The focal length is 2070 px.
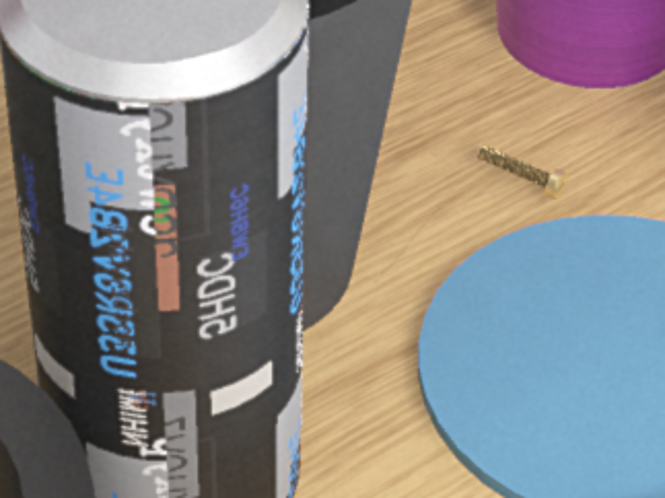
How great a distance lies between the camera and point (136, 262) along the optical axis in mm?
367

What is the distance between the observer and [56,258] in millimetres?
376

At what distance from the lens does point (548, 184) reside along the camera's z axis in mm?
512

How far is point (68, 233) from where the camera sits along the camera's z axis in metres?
0.368

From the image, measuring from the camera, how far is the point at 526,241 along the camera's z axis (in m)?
0.500

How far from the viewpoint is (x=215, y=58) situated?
0.343 metres

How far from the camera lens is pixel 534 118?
53.9 centimetres
